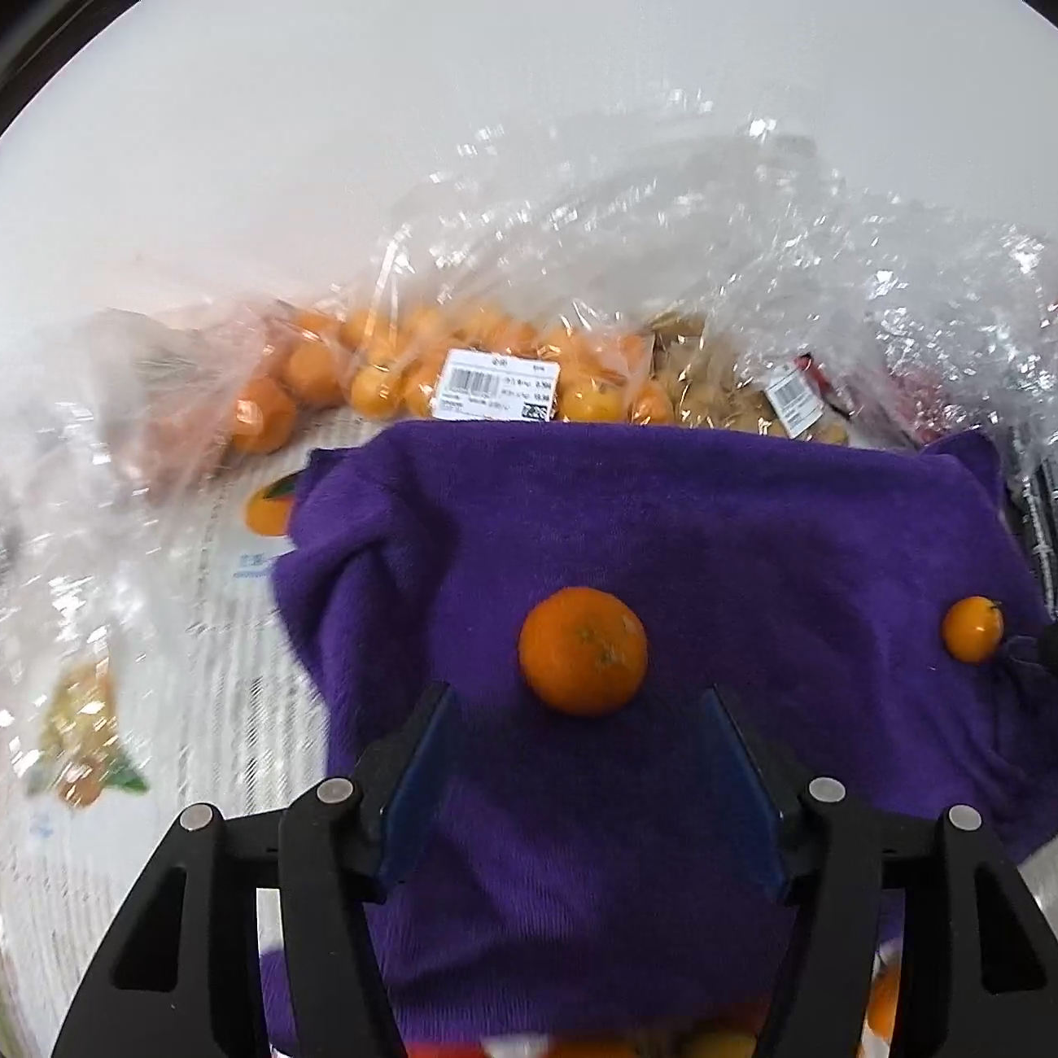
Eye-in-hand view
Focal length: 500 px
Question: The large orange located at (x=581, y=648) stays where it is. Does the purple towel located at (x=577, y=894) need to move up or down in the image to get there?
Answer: Up

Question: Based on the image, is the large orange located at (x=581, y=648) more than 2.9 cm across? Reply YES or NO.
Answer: YES

